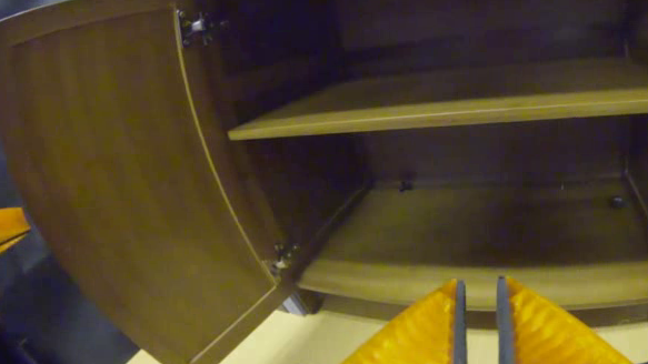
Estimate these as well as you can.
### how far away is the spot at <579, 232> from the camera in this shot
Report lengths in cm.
42.2 cm

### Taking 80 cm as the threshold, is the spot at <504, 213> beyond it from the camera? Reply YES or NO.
NO

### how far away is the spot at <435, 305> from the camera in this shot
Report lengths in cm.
12.0 cm

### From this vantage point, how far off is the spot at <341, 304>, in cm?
59.5 cm

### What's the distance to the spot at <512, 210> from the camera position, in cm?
53.7 cm

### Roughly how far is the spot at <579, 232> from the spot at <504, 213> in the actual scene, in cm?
13.8 cm

